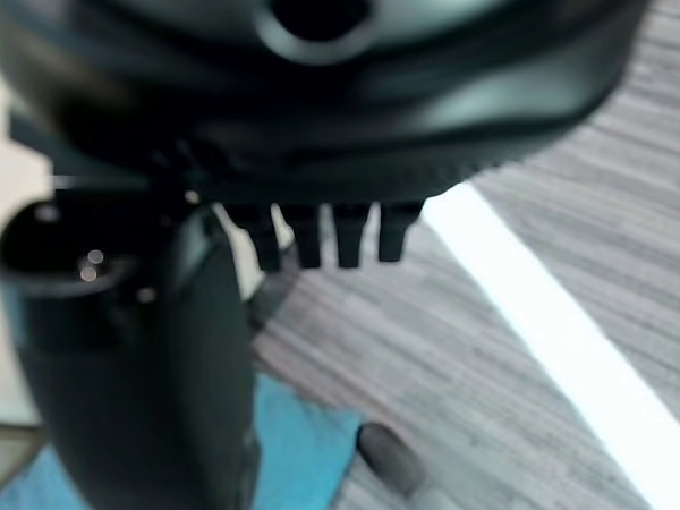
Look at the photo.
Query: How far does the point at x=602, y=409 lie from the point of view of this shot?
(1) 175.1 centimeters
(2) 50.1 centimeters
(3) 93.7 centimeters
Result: 2
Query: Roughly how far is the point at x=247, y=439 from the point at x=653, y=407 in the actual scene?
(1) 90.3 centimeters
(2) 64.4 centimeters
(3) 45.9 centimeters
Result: 2
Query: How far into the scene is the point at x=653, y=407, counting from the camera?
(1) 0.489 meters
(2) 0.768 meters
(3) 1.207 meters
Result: 1
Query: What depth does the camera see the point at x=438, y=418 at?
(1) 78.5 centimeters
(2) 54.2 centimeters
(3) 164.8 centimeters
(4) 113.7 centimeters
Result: 2
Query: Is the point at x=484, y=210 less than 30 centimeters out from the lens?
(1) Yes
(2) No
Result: 2
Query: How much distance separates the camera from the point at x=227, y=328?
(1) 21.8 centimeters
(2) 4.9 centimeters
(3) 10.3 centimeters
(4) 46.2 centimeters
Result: 3
